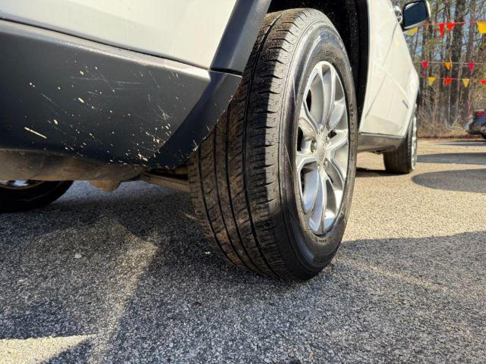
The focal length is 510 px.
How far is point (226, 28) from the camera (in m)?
1.253
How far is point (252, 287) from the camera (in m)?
1.504
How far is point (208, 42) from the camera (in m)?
1.220
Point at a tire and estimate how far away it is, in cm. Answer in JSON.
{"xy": [269, 154], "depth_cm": 134.8}
